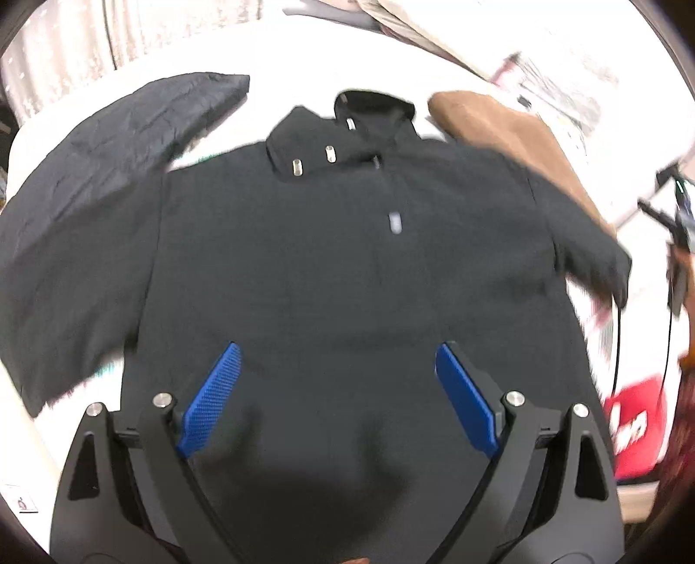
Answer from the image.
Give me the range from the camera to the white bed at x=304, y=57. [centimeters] 54 centimeters
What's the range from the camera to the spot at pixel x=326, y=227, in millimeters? 268 millimeters
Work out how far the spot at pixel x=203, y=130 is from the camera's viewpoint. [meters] 0.34 meters
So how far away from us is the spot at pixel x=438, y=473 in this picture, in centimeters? 18 centimeters
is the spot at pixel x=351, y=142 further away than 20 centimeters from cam yes
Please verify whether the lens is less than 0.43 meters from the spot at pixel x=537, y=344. yes
